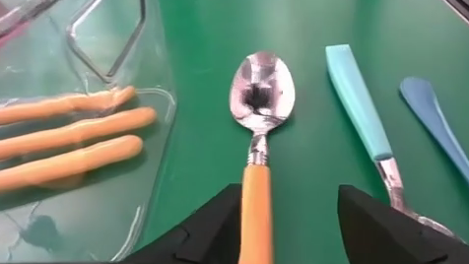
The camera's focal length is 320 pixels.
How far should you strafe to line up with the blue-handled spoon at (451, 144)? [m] right by 0.09 metres
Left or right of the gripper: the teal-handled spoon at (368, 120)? right
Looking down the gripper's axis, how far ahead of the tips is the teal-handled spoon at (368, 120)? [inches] 3 inches
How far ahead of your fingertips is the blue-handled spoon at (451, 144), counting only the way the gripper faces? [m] 0.06 metres
